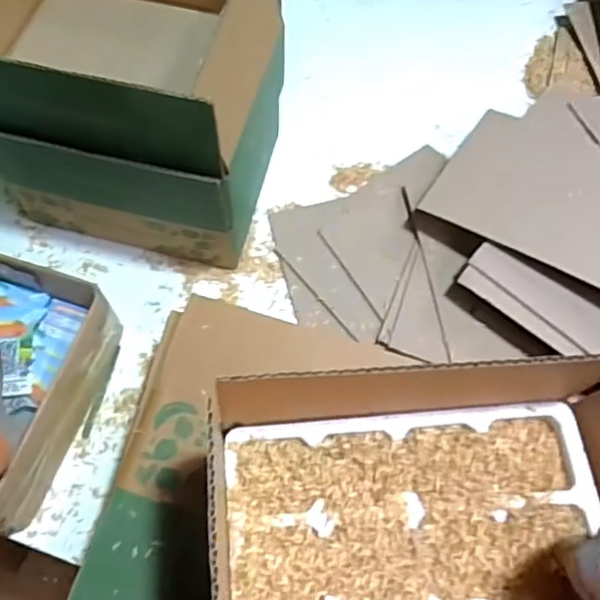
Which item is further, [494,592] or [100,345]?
[100,345]

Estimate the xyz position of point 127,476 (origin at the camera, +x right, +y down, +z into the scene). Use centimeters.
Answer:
(-14.2, 14.4, 49.3)

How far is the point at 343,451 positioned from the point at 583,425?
163mm

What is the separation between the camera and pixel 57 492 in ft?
1.86

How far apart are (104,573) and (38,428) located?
13.4cm

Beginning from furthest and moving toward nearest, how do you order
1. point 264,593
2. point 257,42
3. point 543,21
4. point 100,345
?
point 543,21, point 100,345, point 257,42, point 264,593

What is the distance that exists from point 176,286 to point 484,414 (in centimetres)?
35.7

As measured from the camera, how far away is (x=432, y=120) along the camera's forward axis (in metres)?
0.77

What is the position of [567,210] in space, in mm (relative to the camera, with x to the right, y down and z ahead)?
(271, -92, 638)

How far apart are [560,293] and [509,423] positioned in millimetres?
220

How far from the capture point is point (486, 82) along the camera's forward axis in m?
0.80

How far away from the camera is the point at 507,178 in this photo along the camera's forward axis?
663 millimetres

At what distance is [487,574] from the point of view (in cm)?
39.7

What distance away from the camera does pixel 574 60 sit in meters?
0.80

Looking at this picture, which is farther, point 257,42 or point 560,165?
point 560,165

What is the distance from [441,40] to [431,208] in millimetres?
306

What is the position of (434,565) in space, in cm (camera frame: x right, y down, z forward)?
(8.3, 16.6, 39.8)

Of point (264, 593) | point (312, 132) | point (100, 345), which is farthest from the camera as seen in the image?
point (312, 132)

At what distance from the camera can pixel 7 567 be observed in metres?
1.20

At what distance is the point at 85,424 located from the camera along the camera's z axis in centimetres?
59.3

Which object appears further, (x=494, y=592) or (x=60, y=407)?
(x=60, y=407)

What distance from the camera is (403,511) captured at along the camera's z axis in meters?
0.41

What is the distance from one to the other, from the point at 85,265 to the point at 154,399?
221 millimetres
